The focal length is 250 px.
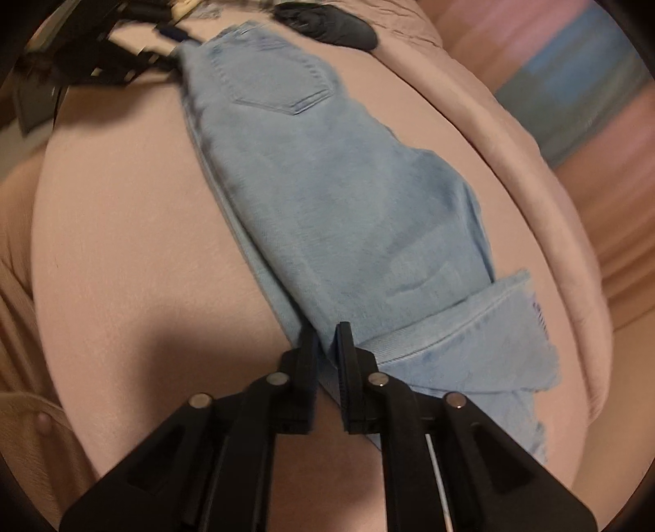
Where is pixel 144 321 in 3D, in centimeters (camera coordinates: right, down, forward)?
(-9.7, 2.6, 10.7)

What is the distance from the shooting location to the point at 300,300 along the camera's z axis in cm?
14.8

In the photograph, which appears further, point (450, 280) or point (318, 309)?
point (450, 280)

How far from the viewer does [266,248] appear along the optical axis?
0.501 feet

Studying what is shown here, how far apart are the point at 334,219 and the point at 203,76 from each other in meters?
0.205

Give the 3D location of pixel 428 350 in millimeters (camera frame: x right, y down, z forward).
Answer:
(68, 56, 170)

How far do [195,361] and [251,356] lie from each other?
31 millimetres

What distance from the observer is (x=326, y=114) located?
9.10 inches

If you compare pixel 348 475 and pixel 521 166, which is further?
pixel 521 166

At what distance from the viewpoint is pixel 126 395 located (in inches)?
3.44

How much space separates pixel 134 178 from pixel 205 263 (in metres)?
0.086

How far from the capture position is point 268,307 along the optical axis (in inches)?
5.66

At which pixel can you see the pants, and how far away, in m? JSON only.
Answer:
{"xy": [348, 196], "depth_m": 0.200}

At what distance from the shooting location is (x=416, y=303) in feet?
0.614

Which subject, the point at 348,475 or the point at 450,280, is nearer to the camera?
the point at 348,475

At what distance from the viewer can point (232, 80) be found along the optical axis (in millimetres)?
192

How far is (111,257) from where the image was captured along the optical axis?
108 mm

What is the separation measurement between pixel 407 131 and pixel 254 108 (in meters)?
0.237
